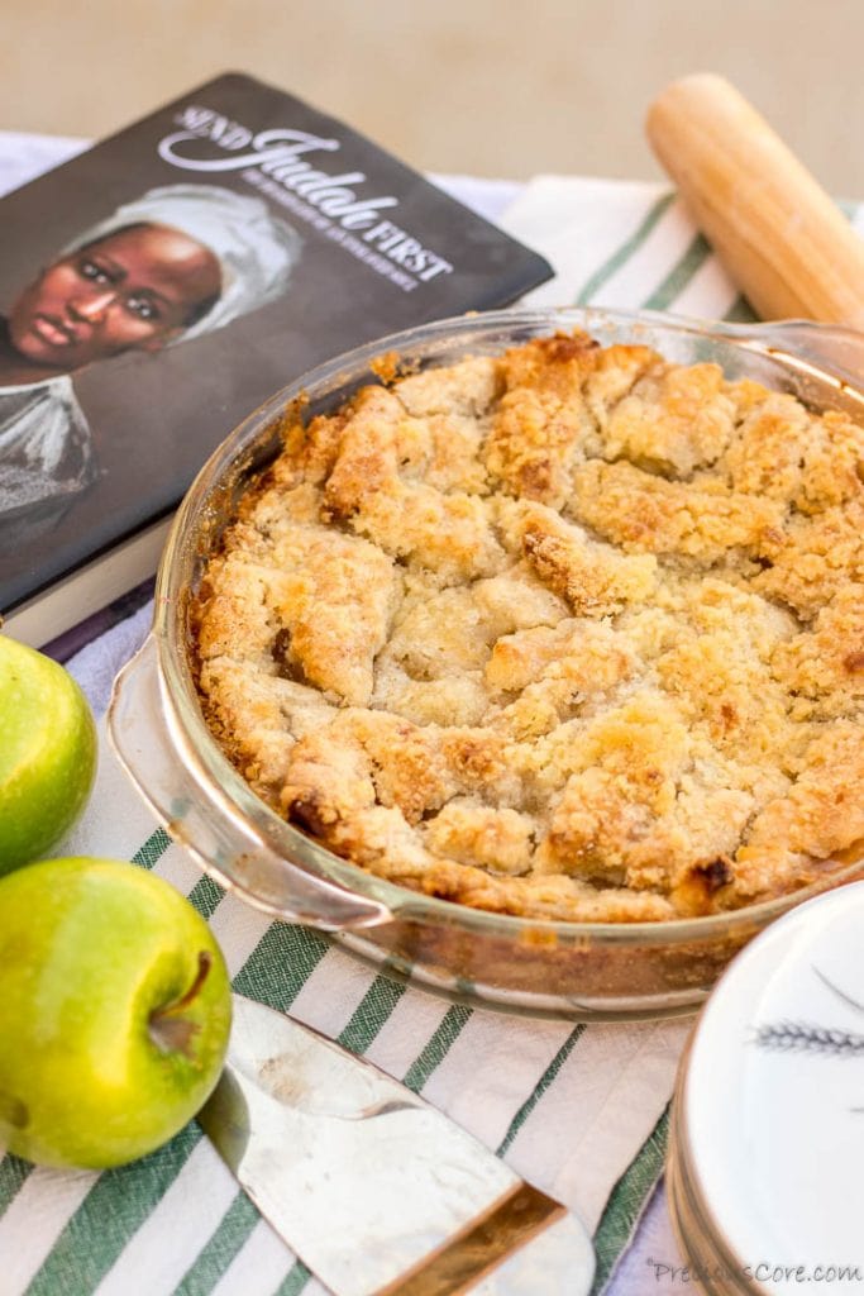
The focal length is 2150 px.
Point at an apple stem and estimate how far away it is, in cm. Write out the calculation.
Pixel: (172, 1019)
Opposite edges: (162, 1051), (208, 951)
Apparent size = sqrt((208 - 162)**2 + (1051 - 951)**2) = 110 px
Physical size ~ 2.4 cm
Distance = focal length * physical size / apparent size = 2150 * 2.4 / 110 = 46.9 cm
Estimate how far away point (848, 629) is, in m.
0.526
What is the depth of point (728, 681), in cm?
52.1
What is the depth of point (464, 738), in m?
0.508
